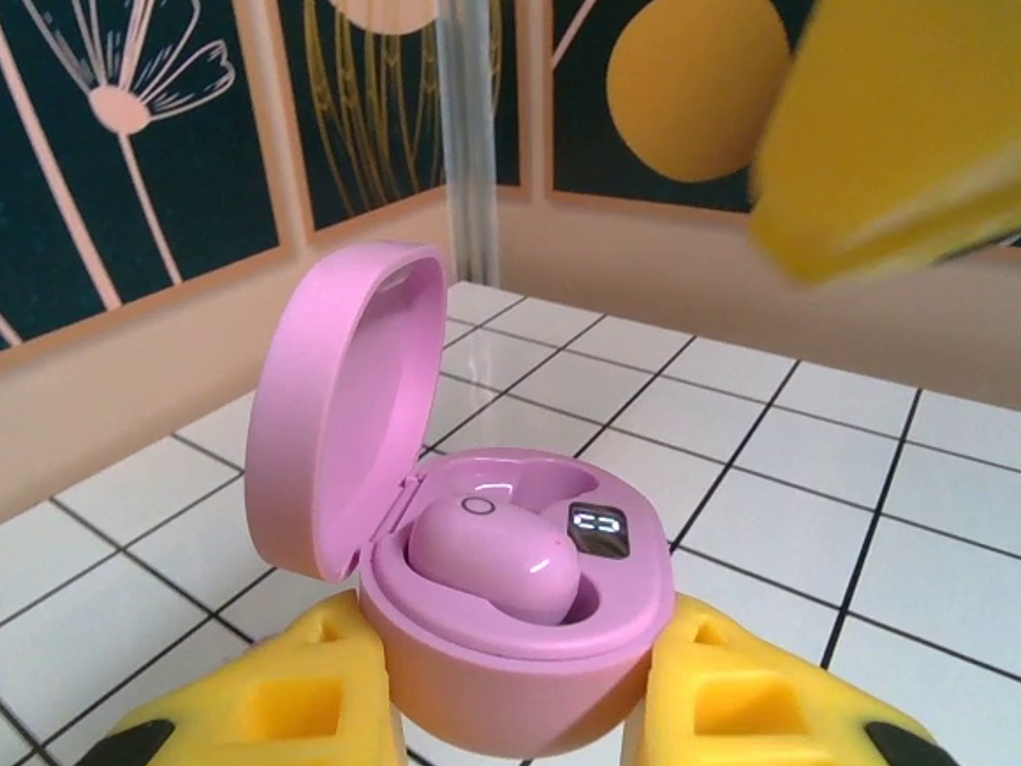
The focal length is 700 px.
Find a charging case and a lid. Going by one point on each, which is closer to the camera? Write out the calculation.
Charging case: pixel (499, 684), depth ≈ 7.2 cm
Lid: pixel (338, 495), depth ≈ 9.3 cm
Depths: 7.2 < 9.3
Answer: charging case
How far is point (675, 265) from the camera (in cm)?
74.2
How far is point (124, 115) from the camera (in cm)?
49.7
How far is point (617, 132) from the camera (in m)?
0.719
